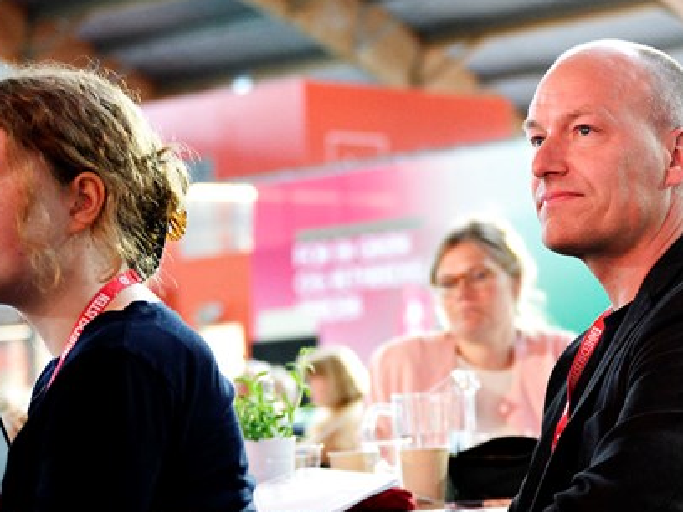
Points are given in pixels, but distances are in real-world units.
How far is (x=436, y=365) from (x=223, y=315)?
1204 cm

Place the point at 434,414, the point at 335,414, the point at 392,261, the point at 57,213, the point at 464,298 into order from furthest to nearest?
the point at 392,261 > the point at 335,414 > the point at 464,298 > the point at 434,414 > the point at 57,213

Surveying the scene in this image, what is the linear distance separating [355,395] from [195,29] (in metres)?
15.5

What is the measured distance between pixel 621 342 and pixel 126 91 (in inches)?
26.7

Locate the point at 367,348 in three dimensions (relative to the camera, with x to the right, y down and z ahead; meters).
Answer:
(0.22, 0.76, 13.74)

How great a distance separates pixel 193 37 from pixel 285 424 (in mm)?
18612

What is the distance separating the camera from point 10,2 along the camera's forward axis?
65.2ft

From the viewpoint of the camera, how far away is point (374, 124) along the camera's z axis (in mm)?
17223

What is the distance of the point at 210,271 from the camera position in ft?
54.3

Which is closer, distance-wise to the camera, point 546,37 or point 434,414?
point 434,414

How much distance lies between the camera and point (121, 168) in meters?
1.91

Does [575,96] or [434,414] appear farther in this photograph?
[434,414]

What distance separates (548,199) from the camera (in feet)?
6.23

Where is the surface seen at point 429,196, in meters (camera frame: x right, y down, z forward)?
(0.70, -0.48, 13.46)

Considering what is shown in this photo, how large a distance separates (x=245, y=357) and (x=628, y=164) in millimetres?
13703

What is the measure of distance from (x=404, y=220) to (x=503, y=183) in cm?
110

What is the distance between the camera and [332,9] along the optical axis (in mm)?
18431

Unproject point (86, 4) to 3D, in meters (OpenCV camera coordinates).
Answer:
(-2.94, -2.93, 19.90)

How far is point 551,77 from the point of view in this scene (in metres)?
1.93

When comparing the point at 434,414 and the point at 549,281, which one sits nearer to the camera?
the point at 434,414

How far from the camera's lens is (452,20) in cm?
1977

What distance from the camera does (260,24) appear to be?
2017 centimetres

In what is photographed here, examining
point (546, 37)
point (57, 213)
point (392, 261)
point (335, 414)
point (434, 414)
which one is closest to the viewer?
point (57, 213)
